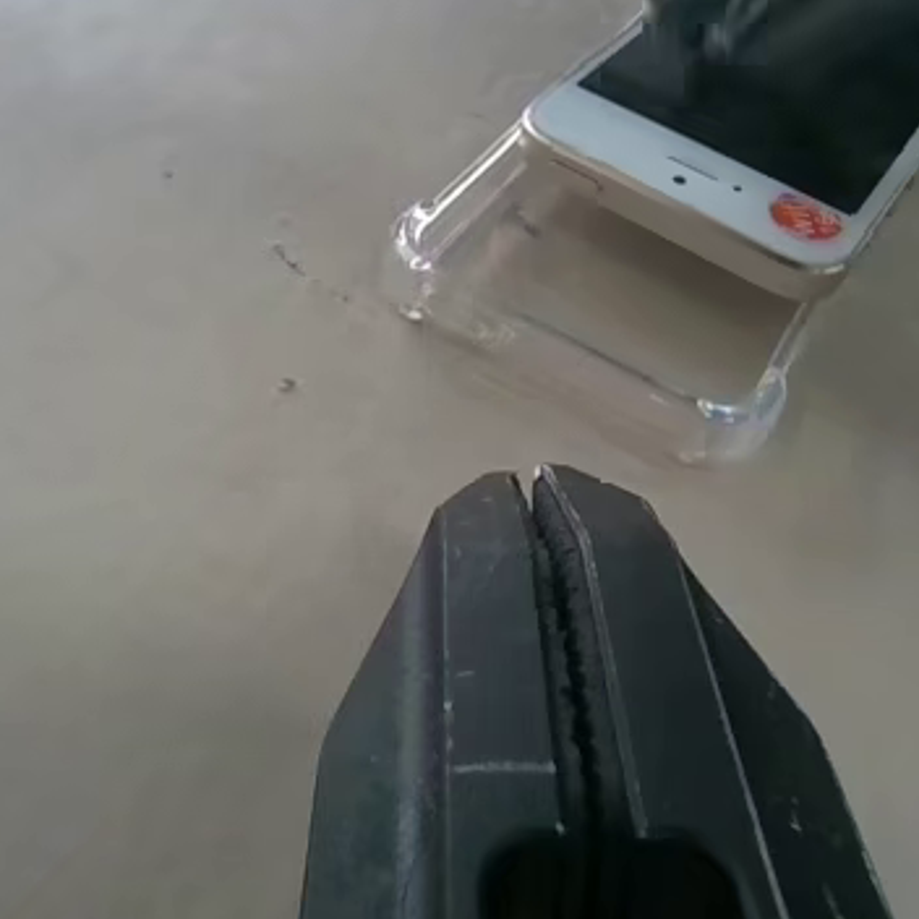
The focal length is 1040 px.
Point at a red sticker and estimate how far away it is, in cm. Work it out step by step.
Location: (802, 218)
Edge pixels: (772, 203), (837, 236)
Size in the image = √((837 − 772)² + (236 − 203)²) = 73 px
Physical size ≈ 1.1 cm
Distance from the camera = focal length × physical size ÷ size in the image = 1040 × 1.1 ÷ 73 = 15.7 cm
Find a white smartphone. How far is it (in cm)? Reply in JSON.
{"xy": [766, 165], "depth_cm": 16.4}
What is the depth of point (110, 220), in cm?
16.0
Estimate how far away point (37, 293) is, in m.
0.149
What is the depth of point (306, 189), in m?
0.170
